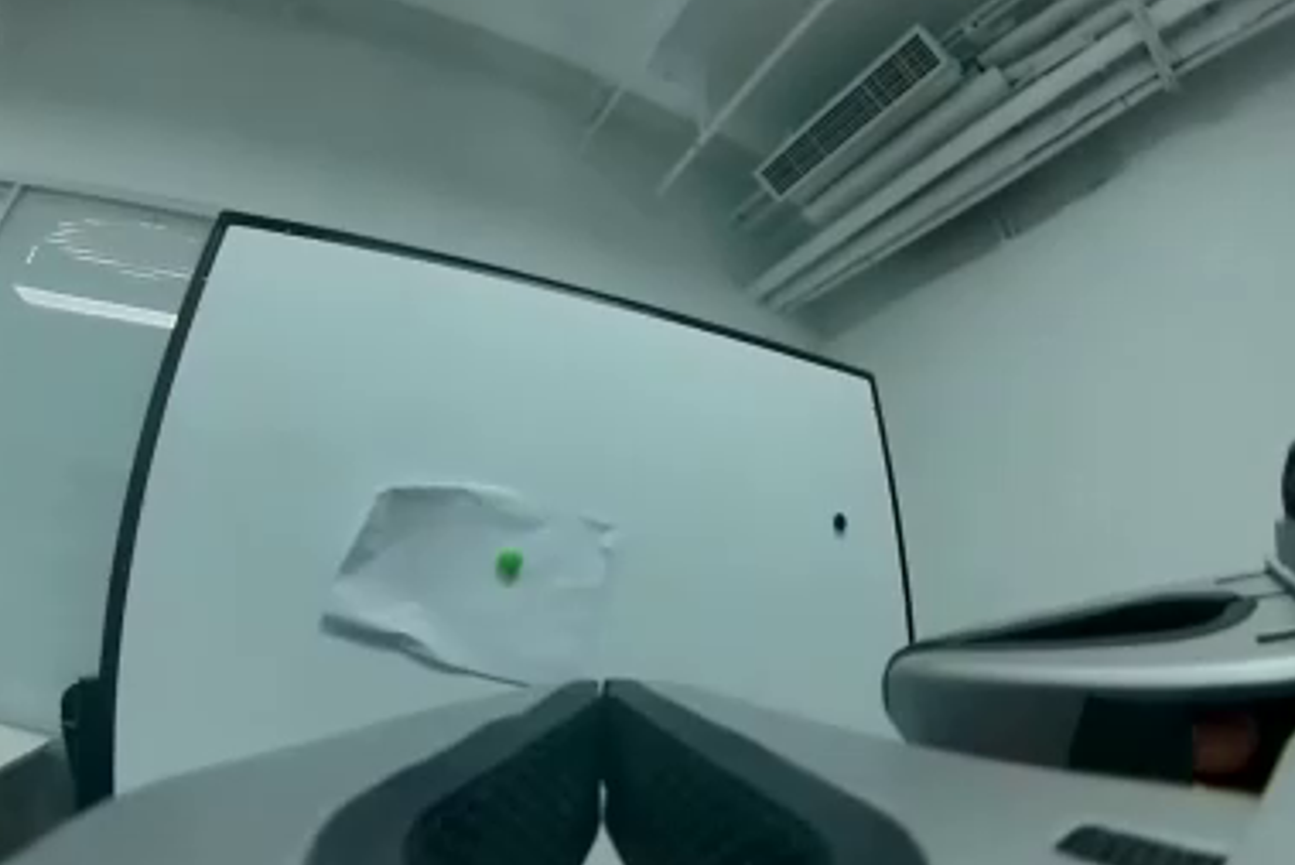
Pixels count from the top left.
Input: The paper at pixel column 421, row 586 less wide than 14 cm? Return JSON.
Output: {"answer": false}
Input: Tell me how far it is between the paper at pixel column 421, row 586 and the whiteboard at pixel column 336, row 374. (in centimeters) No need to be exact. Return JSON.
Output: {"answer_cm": 26}
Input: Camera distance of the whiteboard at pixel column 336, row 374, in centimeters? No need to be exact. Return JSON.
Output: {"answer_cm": 55}
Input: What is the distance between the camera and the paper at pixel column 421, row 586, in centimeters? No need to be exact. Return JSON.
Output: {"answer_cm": 52}
